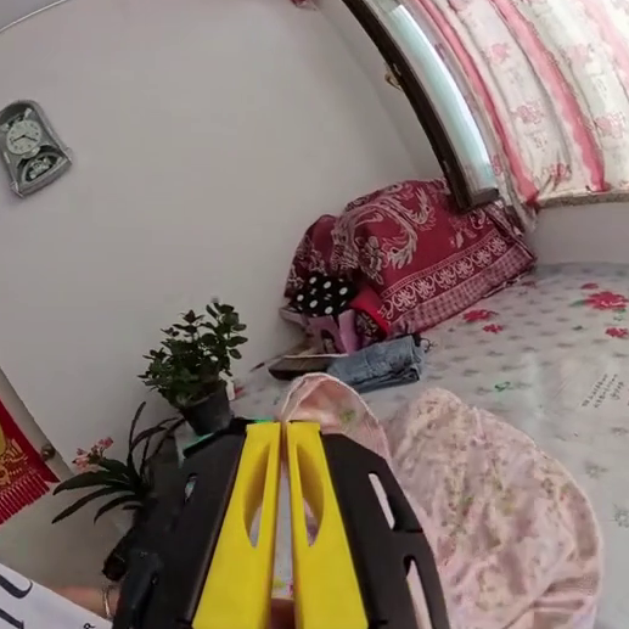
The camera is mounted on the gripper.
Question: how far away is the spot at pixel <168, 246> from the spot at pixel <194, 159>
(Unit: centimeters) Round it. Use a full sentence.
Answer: The estimated distance from the spot at pixel <168, 246> to the spot at pixel <194, 159> is 49 cm.

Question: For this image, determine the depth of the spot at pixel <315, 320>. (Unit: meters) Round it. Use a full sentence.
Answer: The spot at pixel <315, 320> appears at a camera distance of 1.55 m.

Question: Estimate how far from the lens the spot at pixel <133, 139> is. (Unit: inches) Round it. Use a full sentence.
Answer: From the lens, the spot at pixel <133, 139> is about 62 in away.

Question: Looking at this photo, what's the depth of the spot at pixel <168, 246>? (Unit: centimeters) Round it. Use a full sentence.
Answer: The spot at pixel <168, 246> appears at a camera distance of 161 cm.

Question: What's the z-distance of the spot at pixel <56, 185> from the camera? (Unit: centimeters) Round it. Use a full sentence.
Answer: The distance from the camera to the spot at pixel <56, 185> is 138 cm.

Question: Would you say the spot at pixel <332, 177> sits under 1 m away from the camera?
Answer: nope

